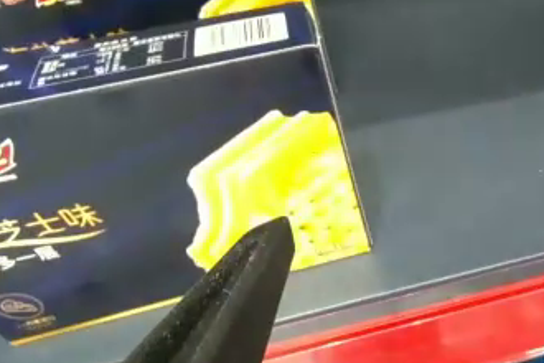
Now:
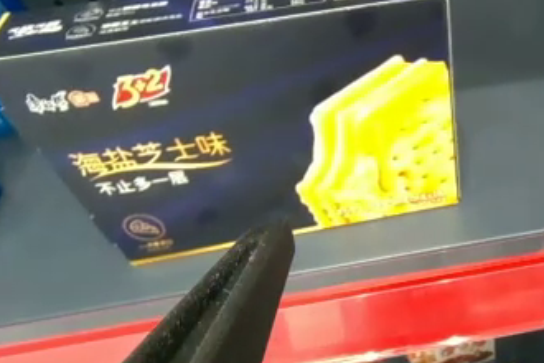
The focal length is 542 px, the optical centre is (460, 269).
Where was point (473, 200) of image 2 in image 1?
[387, 246]
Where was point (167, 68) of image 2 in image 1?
[8, 142]
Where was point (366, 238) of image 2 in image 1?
hidden
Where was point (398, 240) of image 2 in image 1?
[306, 296]
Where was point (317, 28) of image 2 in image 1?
[178, 89]
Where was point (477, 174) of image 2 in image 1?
[391, 216]
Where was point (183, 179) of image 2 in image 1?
[53, 253]
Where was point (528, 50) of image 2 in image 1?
[445, 77]
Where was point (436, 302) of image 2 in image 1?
[352, 360]
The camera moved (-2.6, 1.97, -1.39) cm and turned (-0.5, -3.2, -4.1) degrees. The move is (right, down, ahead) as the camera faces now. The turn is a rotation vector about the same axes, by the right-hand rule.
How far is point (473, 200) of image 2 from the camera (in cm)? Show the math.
Same point in image 1: (387, 246)
Lens distortion: small
Corrected for the turn = (387, 246) rotated by (0.5, 3.2, 4.1) degrees = (420, 237)
Parallax in x = 420 - 473 = -53 px
Pixels from centre = 420 - 460 = -40 px
Depth = (focal length × move right - pixels from centre × move ahead) / parallax = (542 × (-2.6) - (-40) × (-1.39)) / (-53) = (-1409.2 - 55.6) / (-53) = -1464.8 / (-53) = 27.6 cm
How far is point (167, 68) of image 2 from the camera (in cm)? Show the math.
Same point in image 1: (8, 142)
Lens distortion: too large to triangulate
Depth by eye ≈ 19.2 cm
